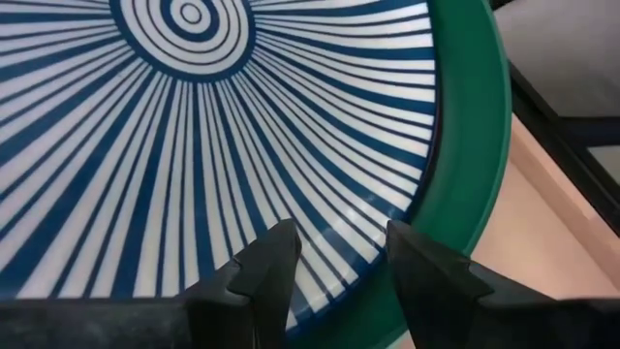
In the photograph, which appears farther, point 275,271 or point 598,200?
point 598,200

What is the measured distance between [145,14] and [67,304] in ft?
0.429

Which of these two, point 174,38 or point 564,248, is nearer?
point 174,38

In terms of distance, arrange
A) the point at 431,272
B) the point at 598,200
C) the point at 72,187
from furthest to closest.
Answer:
the point at 598,200 > the point at 72,187 > the point at 431,272

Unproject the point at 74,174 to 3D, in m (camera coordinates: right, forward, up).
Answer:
(-0.087, 0.114, 0.001)

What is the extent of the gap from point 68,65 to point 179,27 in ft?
0.148

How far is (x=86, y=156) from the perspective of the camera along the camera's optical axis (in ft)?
0.382

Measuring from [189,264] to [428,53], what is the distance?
12.7 centimetres

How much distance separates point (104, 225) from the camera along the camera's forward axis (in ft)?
0.366

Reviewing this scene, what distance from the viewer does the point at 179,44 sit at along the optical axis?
0.428 feet

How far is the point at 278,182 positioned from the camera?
124 millimetres

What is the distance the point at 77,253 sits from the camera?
108 mm

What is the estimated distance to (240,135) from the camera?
0.422ft

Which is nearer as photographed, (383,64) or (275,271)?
(275,271)

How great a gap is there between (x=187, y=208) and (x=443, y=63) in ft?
0.399

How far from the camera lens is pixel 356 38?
136 millimetres

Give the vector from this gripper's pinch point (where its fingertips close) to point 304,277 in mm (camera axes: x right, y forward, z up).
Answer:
(-13, 1, -16)

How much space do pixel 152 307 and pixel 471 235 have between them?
101mm

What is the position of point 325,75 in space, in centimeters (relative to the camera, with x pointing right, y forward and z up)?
(0.6, 13.6, 4.5)

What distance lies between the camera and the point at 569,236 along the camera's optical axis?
15.6cm

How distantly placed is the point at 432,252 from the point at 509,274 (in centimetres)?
10.1

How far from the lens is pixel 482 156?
118mm

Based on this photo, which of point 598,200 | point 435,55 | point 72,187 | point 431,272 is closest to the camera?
point 431,272

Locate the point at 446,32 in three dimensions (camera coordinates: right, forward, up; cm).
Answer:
(5.7, 13.4, 6.3)

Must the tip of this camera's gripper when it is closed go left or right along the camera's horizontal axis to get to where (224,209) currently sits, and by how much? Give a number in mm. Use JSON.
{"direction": "left", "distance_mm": 44}

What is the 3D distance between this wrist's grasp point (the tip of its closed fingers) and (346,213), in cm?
1.3

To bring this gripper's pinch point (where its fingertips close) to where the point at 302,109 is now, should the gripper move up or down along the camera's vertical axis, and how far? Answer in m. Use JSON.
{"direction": "up", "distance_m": 0.048}
